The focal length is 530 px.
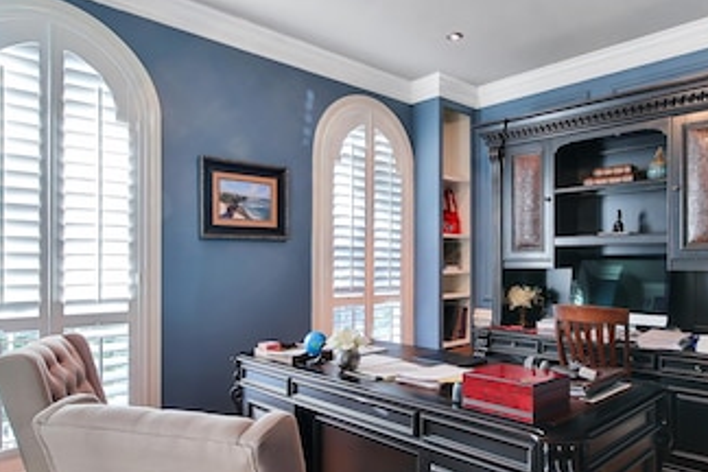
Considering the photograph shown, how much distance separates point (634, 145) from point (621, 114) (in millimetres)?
501

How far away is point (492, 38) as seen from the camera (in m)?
3.83

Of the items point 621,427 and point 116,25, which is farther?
point 116,25

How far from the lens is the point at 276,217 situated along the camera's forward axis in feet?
12.9

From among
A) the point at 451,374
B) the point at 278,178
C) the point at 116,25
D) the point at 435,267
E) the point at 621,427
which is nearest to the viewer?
the point at 621,427

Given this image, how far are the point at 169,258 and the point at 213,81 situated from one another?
47.6 inches

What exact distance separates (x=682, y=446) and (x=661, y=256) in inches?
50.2

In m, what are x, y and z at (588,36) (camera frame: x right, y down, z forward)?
(1.70, -1.41, 3.69)

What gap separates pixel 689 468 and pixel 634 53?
2.88m

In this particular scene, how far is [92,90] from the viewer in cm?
323

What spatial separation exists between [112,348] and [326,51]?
2.58 metres

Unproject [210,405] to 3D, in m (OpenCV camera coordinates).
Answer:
(-0.90, 1.12, 3.53)

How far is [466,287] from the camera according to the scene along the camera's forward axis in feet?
16.3

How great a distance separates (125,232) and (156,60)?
108 cm

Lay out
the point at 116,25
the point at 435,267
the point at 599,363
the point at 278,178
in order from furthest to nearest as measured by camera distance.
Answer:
the point at 435,267 > the point at 278,178 > the point at 116,25 > the point at 599,363

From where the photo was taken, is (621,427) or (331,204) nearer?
(621,427)

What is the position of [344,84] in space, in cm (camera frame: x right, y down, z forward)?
(-3, -120, 441)

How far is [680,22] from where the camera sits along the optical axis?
3.43 metres

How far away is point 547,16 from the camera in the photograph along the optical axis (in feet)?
11.2

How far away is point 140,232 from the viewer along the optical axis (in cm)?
334

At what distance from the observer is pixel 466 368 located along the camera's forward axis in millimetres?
2181

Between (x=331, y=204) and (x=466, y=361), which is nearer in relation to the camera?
(x=466, y=361)

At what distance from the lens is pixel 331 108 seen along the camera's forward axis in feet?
14.1
